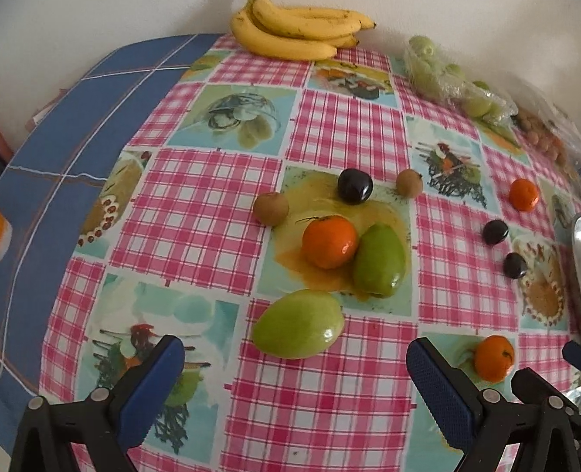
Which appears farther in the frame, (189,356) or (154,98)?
(154,98)

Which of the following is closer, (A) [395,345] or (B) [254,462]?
(B) [254,462]

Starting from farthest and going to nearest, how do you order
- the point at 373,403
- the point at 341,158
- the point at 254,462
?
the point at 341,158, the point at 373,403, the point at 254,462

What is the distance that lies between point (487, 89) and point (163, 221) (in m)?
0.51

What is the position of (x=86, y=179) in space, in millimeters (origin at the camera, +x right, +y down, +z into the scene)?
(-213, -65, 217)

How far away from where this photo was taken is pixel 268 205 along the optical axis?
187 mm

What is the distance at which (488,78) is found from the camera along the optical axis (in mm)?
344

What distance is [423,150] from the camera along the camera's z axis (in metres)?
0.26

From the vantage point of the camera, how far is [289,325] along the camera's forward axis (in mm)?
137

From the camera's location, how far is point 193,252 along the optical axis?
0.19 metres

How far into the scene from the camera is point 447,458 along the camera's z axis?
12.0cm

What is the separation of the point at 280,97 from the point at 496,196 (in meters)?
0.27

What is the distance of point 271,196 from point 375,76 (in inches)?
11.40

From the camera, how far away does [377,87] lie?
1.008 feet

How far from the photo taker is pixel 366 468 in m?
0.12

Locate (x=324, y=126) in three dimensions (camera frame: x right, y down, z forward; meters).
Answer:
(0.034, -0.114, 0.260)

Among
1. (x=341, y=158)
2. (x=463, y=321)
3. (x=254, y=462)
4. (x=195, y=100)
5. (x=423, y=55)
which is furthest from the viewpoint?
(x=423, y=55)

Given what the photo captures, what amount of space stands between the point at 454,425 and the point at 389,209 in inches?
7.23

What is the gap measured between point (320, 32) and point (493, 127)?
30.2 cm

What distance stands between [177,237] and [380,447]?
0.694 feet

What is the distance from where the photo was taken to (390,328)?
0.17m

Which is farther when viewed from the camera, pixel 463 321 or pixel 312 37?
pixel 312 37

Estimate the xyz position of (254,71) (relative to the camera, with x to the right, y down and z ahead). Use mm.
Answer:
(-48, -222, 309)
